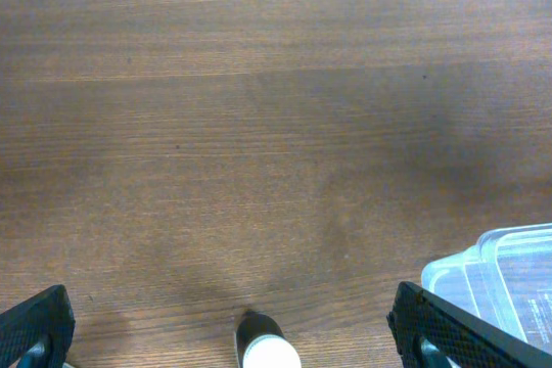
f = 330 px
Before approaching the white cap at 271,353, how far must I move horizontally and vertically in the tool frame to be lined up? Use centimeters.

2.0 centimeters right, 8.7 centimeters down

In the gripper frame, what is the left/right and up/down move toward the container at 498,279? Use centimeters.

16.9 centimeters right, 7.5 centimeters down

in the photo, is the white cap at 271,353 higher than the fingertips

no

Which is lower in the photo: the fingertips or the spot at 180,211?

the fingertips

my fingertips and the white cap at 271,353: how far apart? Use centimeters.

10.1 centimeters

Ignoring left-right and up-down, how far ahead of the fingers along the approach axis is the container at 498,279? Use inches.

3.6 inches

